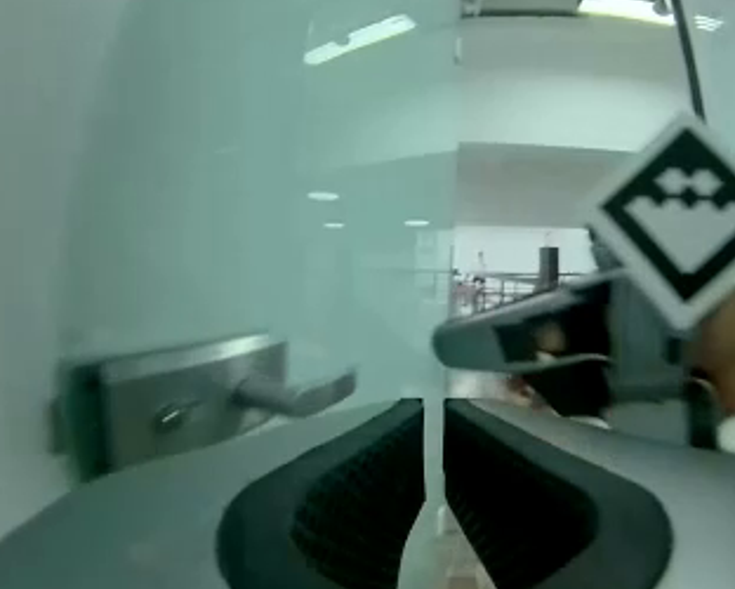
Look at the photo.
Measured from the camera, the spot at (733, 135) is 76.5 centimeters away.
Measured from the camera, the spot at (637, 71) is 218.8 centimeters away.
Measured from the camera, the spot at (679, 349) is 14.0 centimeters away.
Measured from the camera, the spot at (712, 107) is 76.4 centimeters away.
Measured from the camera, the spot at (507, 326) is 19.4 centimeters away.
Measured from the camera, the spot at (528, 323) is 18.9 centimeters away.
